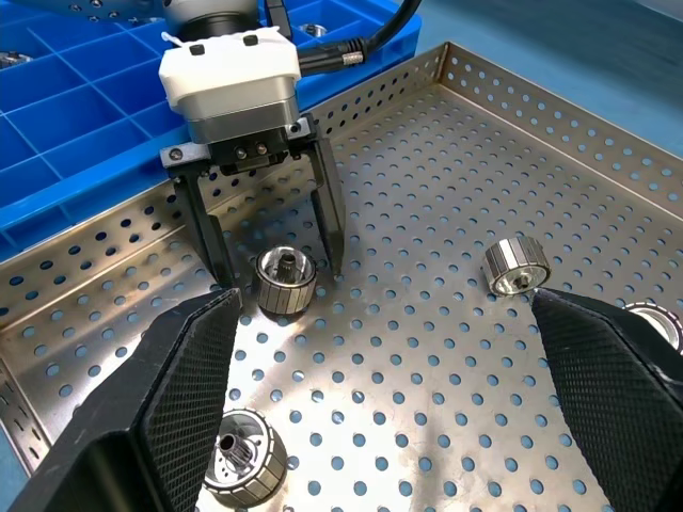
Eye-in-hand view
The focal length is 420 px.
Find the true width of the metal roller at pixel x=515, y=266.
about 0.033m
